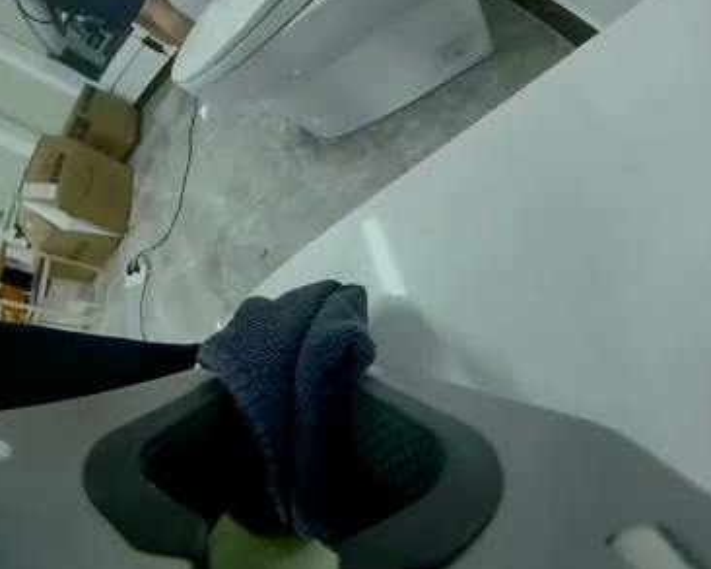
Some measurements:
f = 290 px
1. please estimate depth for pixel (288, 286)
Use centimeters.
18.8 cm
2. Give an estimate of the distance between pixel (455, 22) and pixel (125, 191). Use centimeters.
197.1 cm
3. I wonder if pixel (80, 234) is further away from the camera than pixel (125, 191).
no
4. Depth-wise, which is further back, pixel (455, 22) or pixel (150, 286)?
pixel (150, 286)
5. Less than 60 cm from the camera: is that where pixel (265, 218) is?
no
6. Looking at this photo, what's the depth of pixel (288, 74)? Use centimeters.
50.2 cm
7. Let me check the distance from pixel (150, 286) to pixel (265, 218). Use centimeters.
76.5 cm
